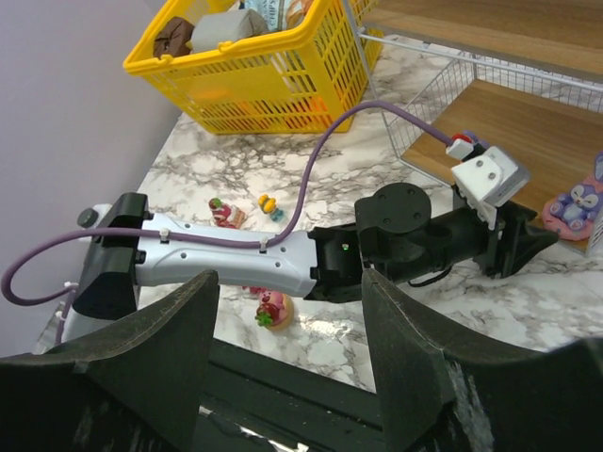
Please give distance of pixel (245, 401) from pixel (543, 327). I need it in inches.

15.8 in

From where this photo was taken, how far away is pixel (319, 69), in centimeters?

56.9 cm

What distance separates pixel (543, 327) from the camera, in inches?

16.3 in

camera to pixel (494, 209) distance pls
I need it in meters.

0.346 m

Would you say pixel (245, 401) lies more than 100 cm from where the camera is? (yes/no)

no

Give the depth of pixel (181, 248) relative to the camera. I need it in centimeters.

35.0 cm

